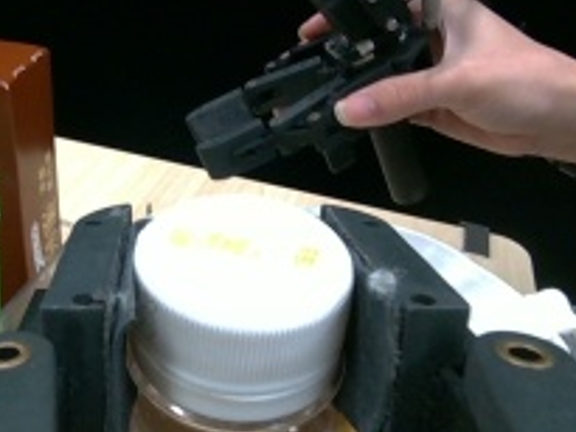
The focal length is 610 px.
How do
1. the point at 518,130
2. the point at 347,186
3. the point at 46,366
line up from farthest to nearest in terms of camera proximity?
the point at 347,186 → the point at 518,130 → the point at 46,366

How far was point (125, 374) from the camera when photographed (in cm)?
7.8

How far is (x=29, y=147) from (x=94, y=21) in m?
1.000

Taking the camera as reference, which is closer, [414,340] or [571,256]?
[414,340]

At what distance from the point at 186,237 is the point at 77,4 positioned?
1243 mm

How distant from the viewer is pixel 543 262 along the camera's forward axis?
4.203ft

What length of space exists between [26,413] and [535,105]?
0.316 meters

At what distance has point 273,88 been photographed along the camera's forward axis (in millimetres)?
366

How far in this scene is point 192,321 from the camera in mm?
73

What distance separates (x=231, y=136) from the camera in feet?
1.110

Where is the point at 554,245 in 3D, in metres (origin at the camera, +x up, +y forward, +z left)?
(-0.055, 1.257, -0.493)

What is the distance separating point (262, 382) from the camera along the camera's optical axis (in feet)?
0.251

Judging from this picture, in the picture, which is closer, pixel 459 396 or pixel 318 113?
pixel 459 396

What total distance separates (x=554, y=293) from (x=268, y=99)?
182 mm

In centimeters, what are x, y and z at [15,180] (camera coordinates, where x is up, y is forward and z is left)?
(1.8, 28.7, 13.6)

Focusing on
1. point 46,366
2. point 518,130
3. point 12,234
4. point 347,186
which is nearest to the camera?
point 46,366

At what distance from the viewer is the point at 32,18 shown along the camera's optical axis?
121.0 centimetres

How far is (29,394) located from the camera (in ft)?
0.189

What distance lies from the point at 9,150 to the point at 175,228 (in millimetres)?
226

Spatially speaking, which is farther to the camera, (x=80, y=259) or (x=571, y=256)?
(x=571, y=256)

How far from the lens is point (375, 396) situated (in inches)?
3.18

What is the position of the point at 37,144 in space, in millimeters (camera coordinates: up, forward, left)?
(38, 305, 132)
